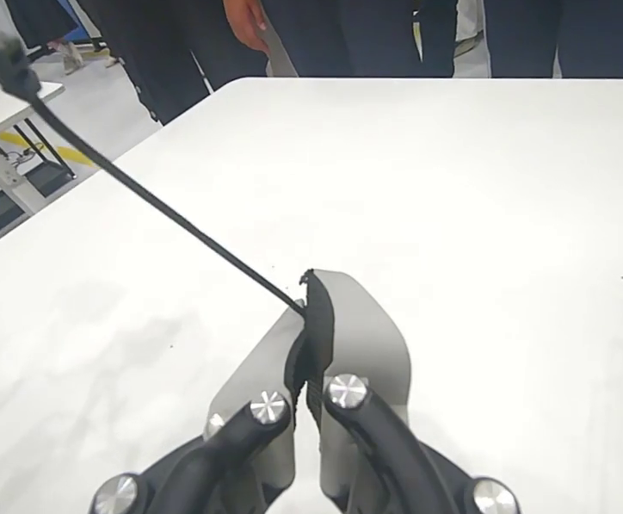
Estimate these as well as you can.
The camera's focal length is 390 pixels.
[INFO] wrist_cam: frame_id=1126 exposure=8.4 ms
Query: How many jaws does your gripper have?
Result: My gripper has two jaws.
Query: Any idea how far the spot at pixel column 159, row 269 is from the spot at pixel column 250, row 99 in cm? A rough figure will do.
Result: 29 cm.
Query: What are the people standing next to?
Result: They are standing next to a white table.
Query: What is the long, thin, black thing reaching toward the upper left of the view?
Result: It looks like a black cable with a thicker piece at its end.
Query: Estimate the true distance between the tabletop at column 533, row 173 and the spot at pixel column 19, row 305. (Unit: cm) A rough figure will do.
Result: 44 cm.
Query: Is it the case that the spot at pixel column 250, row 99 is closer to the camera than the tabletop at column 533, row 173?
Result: Nope.
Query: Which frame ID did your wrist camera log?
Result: Frame 1126.
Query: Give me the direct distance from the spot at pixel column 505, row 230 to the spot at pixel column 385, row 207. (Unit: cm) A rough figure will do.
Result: 9 cm.
